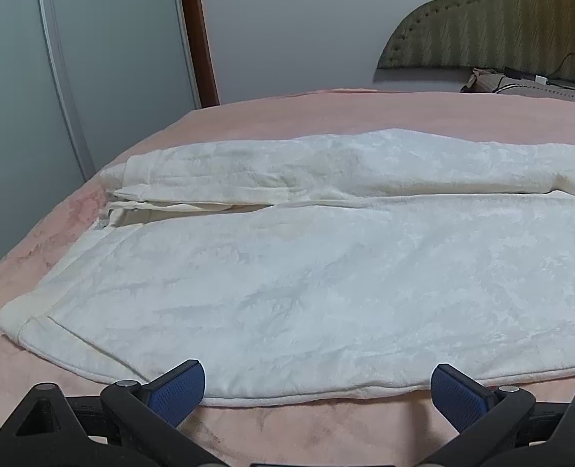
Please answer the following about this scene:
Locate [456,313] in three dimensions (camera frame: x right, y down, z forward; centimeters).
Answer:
(9.2, 4.2, 18.8)

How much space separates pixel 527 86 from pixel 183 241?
4.292 ft

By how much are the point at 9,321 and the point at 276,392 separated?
21.4 centimetres

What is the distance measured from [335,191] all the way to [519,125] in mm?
291

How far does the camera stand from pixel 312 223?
291 mm

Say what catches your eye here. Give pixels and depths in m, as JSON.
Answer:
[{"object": "white textured fabric pants", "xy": [378, 287], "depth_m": 0.217}, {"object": "pink fleece-covered bed", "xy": [277, 107], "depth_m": 0.633}]

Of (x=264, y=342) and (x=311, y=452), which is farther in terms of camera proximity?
(x=264, y=342)

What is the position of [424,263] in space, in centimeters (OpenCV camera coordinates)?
(8.6, 1.8, 22.8)

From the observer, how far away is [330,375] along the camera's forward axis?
0.540 ft

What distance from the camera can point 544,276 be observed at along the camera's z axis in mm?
194

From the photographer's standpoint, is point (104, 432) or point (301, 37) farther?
point (301, 37)

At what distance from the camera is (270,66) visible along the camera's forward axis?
5.372ft

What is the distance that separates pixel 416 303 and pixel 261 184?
18.6cm

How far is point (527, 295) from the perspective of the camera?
0.186m

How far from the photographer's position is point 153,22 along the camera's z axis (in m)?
1.301

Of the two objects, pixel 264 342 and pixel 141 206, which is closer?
pixel 264 342

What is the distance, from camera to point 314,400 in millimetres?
163

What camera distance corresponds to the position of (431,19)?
4.260 ft
